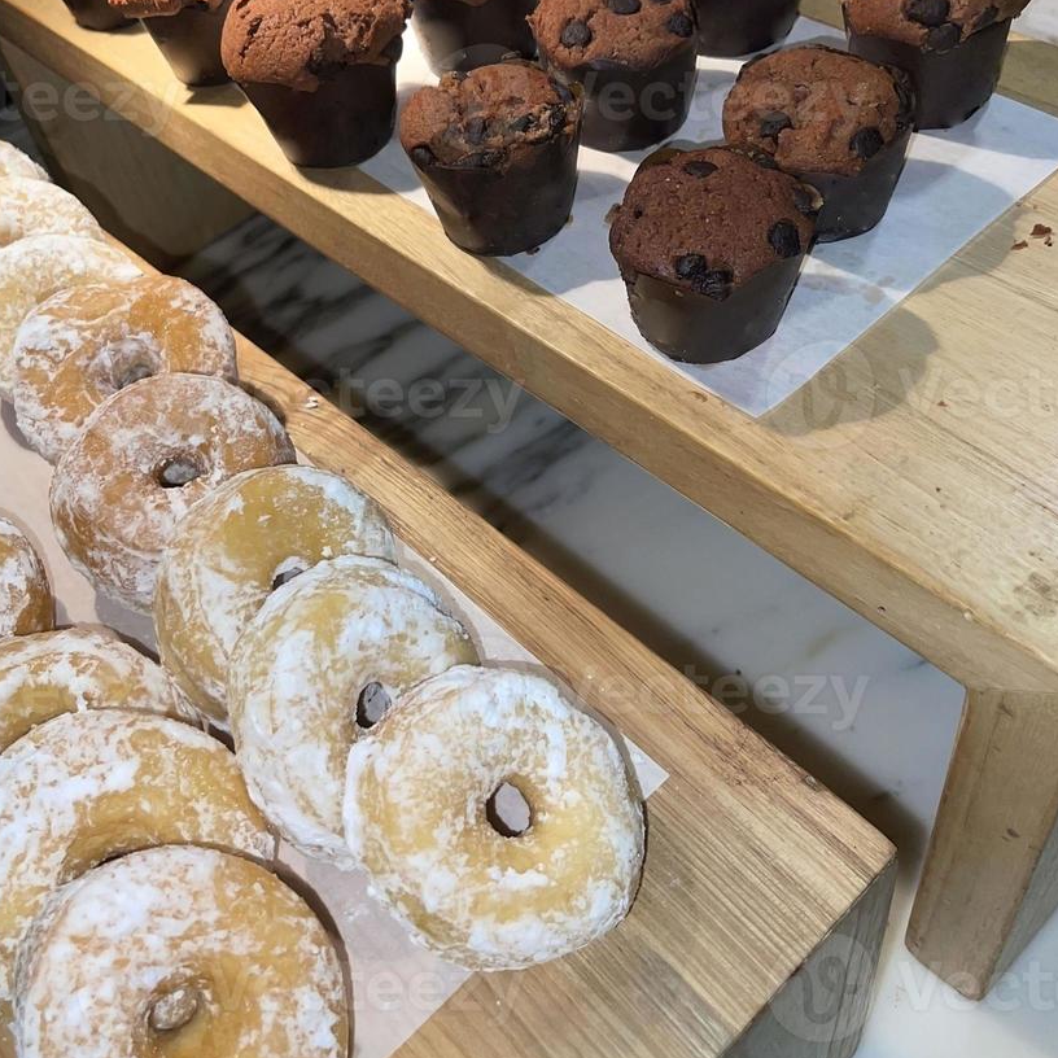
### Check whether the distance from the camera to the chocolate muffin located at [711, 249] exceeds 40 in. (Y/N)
N

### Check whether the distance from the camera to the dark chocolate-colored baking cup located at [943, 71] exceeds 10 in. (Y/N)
Y

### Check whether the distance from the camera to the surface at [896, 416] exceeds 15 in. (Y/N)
Y

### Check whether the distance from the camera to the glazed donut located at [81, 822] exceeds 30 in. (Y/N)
N

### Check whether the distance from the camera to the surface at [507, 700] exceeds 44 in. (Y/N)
N

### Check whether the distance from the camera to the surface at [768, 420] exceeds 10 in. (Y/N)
Y

